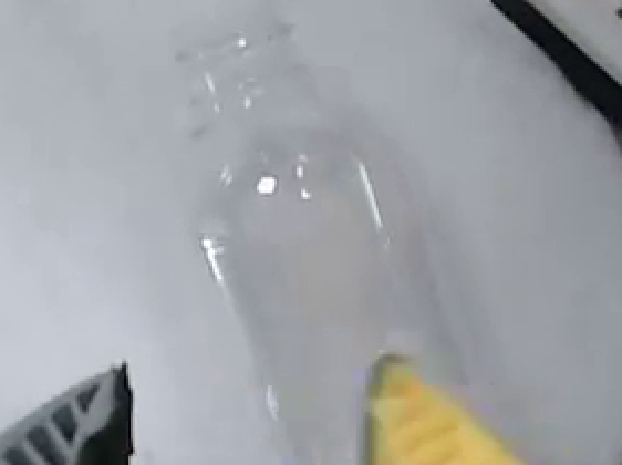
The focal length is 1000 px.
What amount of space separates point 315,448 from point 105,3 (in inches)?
3.79

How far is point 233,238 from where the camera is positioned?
0.193 metres

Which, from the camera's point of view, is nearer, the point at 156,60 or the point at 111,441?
the point at 111,441

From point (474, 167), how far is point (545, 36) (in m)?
0.027

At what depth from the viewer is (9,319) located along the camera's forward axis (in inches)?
7.78

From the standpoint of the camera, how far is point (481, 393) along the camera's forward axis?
0.200m

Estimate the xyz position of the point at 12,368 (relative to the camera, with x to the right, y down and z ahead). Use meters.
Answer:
(-0.061, 0.028, 0.200)

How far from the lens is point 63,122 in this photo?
0.621ft

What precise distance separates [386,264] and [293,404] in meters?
0.034

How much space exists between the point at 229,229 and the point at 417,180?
3.7cm

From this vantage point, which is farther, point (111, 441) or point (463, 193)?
point (463, 193)

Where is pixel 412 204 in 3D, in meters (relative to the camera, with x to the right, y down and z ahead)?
(0.019, -0.005, 0.193)

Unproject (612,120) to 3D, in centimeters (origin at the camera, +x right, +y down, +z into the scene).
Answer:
(5.3, -2.0, 18.4)

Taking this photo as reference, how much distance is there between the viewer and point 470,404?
20.0 cm

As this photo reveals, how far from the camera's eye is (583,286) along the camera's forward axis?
0.644 feet

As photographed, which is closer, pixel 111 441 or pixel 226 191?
pixel 111 441

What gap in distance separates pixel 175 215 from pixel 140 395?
1.51 inches

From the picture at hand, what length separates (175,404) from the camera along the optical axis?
0.201 meters

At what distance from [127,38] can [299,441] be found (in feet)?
0.283

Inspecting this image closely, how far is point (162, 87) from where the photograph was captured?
0.188 metres

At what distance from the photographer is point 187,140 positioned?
19.0 centimetres
